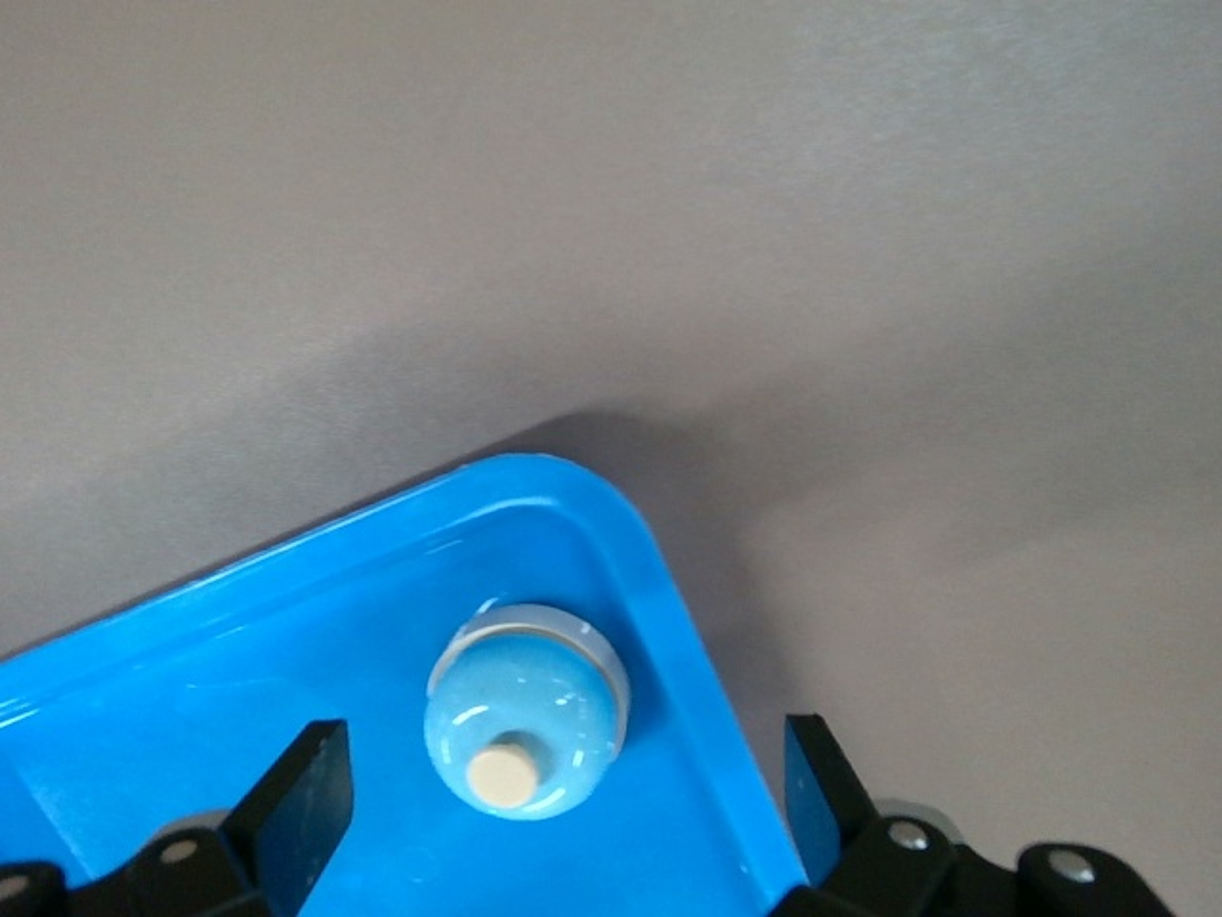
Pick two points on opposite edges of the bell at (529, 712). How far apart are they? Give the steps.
Actual span ≈ 6.1 cm
Opposite edges: (427, 701), (626, 723)
Span in the image = √((626 - 427)² + (723 - 701)²) = 200 px
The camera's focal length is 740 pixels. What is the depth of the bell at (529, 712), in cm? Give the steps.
Distance = focal length × actual span / span in the image = 740 × 6.1 / 200 = 22.6 cm
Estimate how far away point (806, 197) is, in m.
0.198
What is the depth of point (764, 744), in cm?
24.4
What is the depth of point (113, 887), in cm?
10.2
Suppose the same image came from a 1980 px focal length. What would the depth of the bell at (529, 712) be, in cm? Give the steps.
Distance = focal length × actual span / span in the image = 1980 × 6.1 / 200 = 60.4 cm
